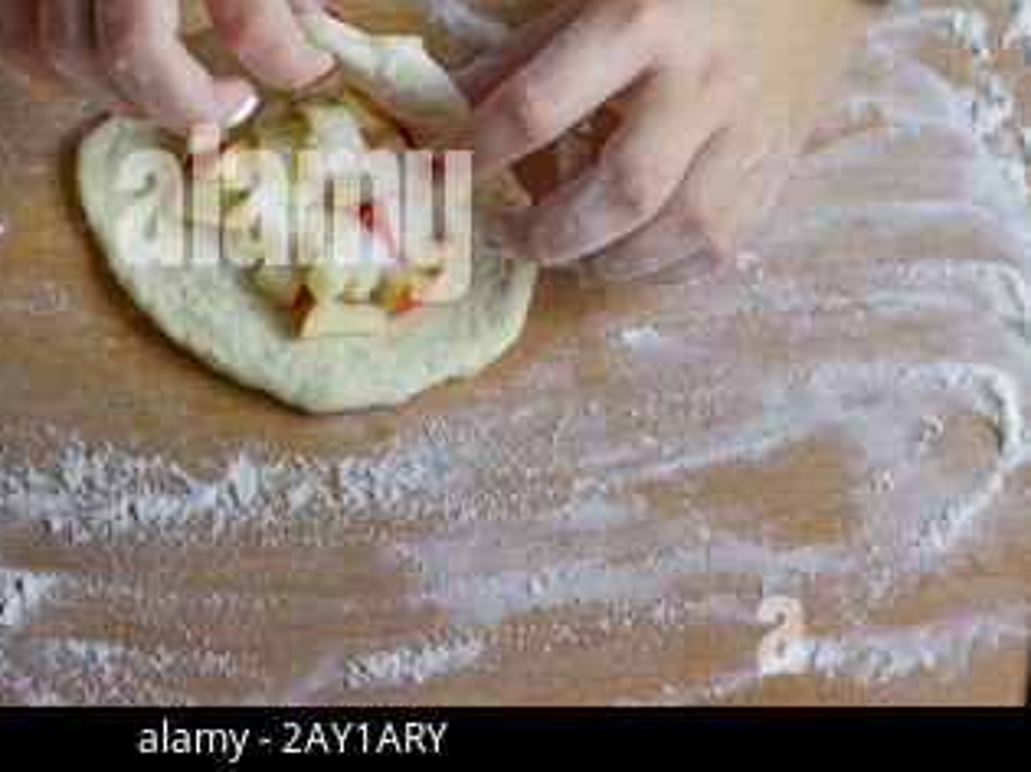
Input: Can you tell how far the surface at (967, 122) is from the camera?
A. 30.2 inches B. 14.2 inches
Output: A
Input: How much distance lies between the pastry being folded at (328, 269) and the raw dough at (260, 322), point to point?
A. 1.2 inches B. 0.7 inches
Output: A
Input: How far from the camera would you say the pastry being folded at (328, 269) is?
A. 56.5 inches B. 28.0 inches C. 113.9 inches D. 13.9 inches
Output: B
